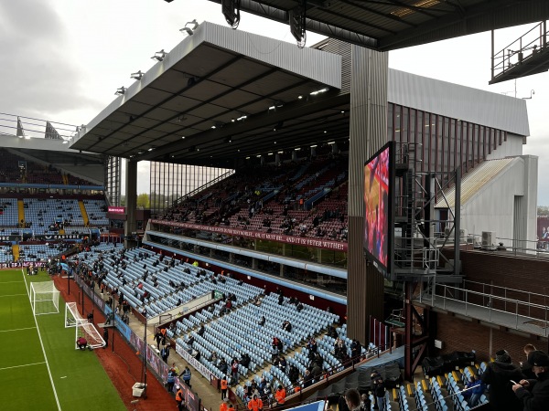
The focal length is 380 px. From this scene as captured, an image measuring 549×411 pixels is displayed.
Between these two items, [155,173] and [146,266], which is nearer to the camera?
[146,266]

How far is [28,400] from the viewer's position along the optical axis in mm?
17406

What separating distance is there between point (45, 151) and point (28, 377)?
60.7m

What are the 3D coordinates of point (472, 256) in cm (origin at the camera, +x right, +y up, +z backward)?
(767, -197, -1466)

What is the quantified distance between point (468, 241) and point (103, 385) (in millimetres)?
19317

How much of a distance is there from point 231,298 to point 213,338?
5.09 metres

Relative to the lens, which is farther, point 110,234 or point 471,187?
point 110,234

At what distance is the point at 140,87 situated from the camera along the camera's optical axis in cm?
2381

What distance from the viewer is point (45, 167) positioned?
72812 millimetres

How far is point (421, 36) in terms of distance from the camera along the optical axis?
13.0 m

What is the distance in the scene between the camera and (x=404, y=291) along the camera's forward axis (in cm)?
1382

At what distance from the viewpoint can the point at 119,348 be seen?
2441 centimetres

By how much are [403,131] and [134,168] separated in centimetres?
4474

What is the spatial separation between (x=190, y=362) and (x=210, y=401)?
4245 mm

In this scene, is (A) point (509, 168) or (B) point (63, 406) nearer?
(B) point (63, 406)

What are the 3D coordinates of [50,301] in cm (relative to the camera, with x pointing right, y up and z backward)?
(-2011, -868, -3403)

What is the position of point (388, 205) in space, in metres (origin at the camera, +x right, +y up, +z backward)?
(3.53, -0.01, -11.73)

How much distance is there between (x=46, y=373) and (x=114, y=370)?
346 centimetres

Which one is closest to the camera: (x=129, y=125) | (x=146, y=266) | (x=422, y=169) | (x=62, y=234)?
(x=422, y=169)

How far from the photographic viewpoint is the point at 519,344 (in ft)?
39.2

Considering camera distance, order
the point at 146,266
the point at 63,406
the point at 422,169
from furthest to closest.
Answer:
the point at 146,266 → the point at 422,169 → the point at 63,406

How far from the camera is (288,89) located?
21.7m

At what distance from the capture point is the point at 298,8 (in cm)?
1105
